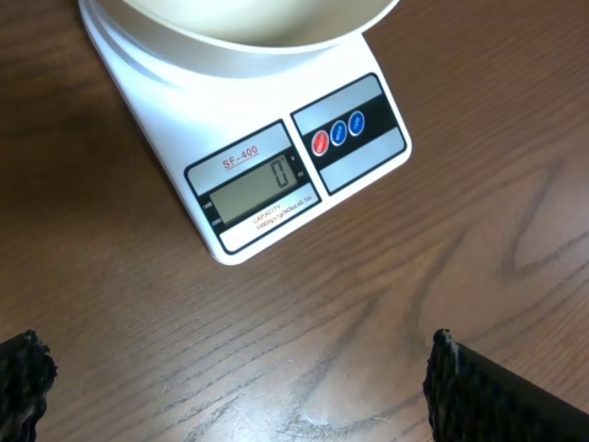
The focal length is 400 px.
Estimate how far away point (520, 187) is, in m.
0.30
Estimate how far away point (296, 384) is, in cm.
23.9
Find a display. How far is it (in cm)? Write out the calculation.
Position in the image: (265, 183)
Edges: (217, 209), (290, 168)
Size in the image = √((290 - 217)² + (209 - 168)²) = 84 px
True size ≈ 5.0 cm
Distance = focal length × true size / size in the image = 400 × 5.0 / 84 = 23.8 cm
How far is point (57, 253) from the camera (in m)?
0.21
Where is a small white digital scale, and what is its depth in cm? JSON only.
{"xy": [273, 143], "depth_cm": 23.1}
